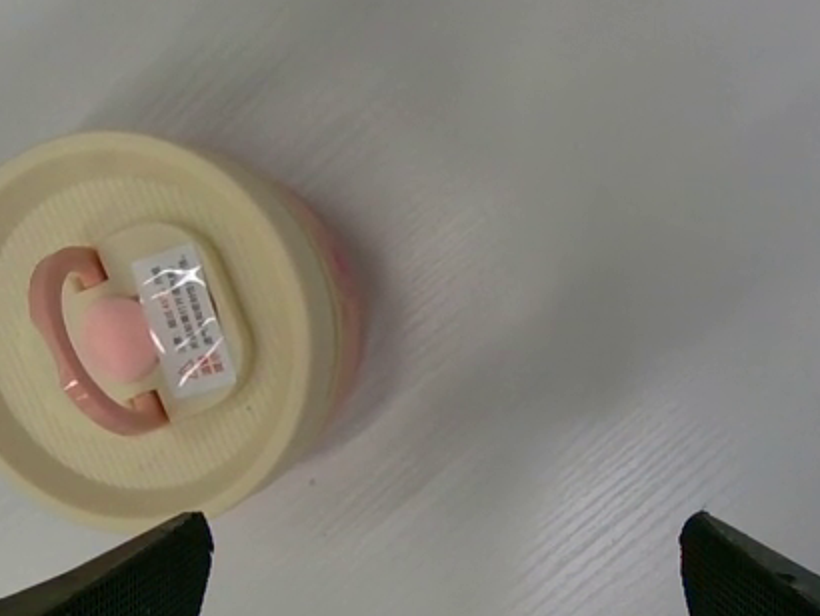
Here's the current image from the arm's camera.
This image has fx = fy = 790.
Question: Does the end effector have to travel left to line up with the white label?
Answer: yes

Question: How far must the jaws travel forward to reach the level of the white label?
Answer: 8.7cm

